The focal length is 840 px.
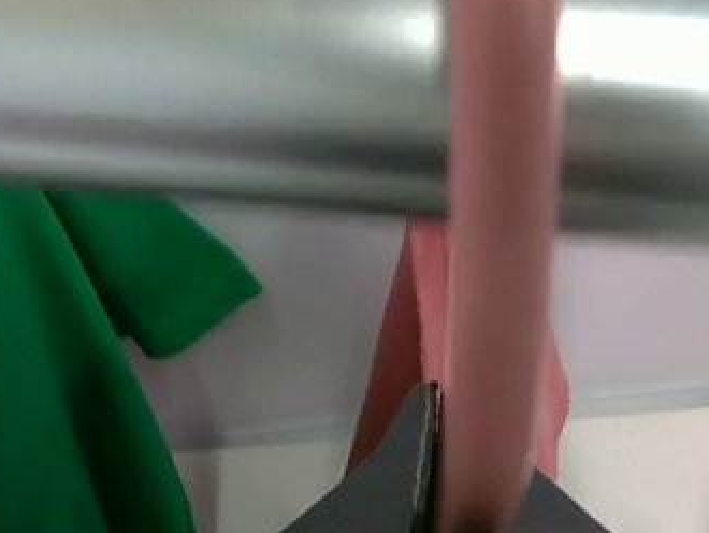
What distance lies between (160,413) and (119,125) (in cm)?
54.6

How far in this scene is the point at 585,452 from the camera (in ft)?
1.968

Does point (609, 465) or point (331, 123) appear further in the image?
point (609, 465)

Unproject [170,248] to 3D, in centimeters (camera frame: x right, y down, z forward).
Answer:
(-9.4, -0.9, 44.9)

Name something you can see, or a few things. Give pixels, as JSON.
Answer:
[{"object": "hook", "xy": [499, 209]}]

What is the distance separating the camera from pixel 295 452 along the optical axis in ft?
2.062

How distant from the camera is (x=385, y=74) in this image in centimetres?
8.2

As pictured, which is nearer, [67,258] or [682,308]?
[67,258]

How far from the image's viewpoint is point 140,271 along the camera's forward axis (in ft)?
1.449

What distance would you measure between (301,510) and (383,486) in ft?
1.712

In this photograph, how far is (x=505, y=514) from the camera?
0.286 feet

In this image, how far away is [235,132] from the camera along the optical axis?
8.7 cm

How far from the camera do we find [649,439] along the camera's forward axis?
1.969ft

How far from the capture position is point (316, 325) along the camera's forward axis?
0.550 metres

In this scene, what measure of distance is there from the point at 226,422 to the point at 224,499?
5.5 centimetres

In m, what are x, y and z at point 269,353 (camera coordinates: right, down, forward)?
(-0.055, 0.058, 0.569)

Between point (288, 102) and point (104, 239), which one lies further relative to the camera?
point (104, 239)
